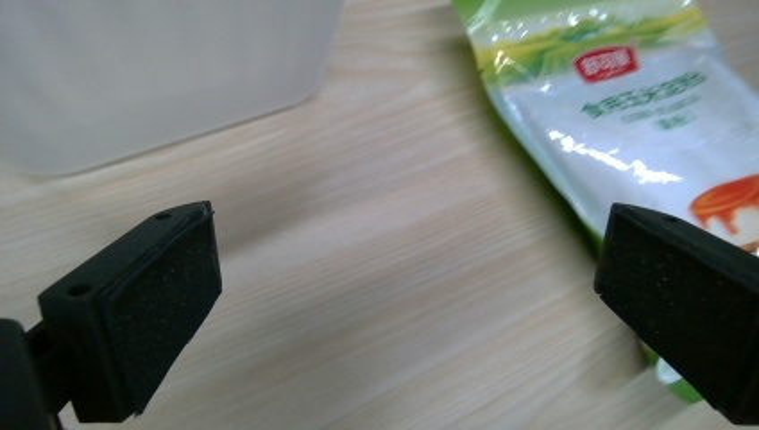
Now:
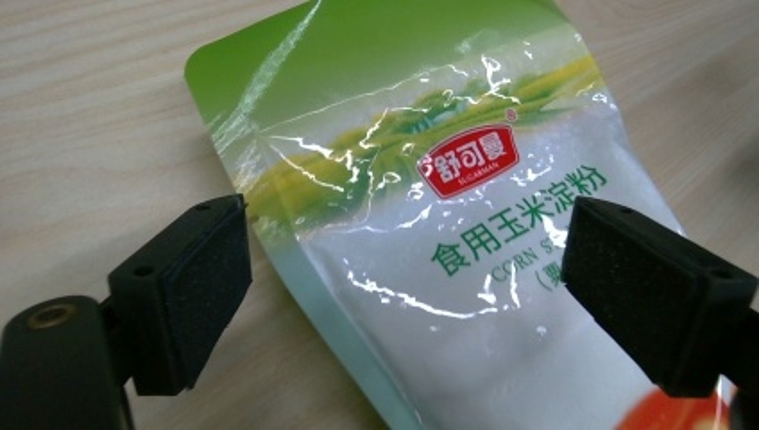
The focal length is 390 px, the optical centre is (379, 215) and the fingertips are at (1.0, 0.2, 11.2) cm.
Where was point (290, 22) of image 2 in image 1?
out of view
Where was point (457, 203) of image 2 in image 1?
[597, 85]
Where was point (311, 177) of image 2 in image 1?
[511, 55]
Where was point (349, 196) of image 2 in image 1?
[531, 72]
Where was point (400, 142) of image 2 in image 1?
[561, 46]
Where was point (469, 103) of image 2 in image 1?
[607, 29]
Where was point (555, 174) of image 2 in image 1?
[666, 77]
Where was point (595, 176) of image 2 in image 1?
[697, 76]
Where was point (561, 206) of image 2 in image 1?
[671, 93]
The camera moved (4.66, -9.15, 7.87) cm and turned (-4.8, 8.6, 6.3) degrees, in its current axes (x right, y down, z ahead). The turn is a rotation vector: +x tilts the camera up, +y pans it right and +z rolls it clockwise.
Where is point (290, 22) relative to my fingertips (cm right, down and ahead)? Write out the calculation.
Match in image 1: out of view, so can't triangulate
Depth ~ 13.1 cm
Right of the camera = (x - centre x) * depth / focal length = (290 - 379) * 13.1 / 390 = -3.0 cm
Down from the camera = (y - centre y) * depth / focal length = (22 - 215) * 13.1 / 390 = -6.5 cm
From the fingertips = (right, down, depth) - fingertips = (-3.0, -6.5, 13.1) - (1.0, 0.2, 11.2) = (-4.0, -6.7, 1.9) cm
Between the fingers? no
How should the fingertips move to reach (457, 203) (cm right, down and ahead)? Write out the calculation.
Match in image 1: (597, 85)
Lens distortion: small
Corrected for the turn = (597, 85) rotated by (4.8, -8.6, -6.3) degrees = (515, 38)
Disparity in y = 38 - 203 = -165 px
Pixels from centre = 38 - 215 = -177 px
Depth = (focal length * move down - pixels from centre * move ahead) / disparity = (390 * (-9.15) - (-177) * 7.87) / (-165) = (-3568.5 - (-1392.99)) / (-165) = -2175.51 / (-165) = 13.2 cm
Right of the camera = (x - centre x) * depth / focal length = (457 - 379) * 13.2 / 390 = 2.6 cm
Down from the camera = (y - centre y) * depth / focal length = (203 - 215) * 13.2 / 390 = -0.4 cm
From the fingertips = (right, down, depth) - fingertips = (2.6, -0.4, 13.2) - (1.0, 0.2, 11.2) = (1.6, -0.6, 2.0) cm
Between the fingers? no
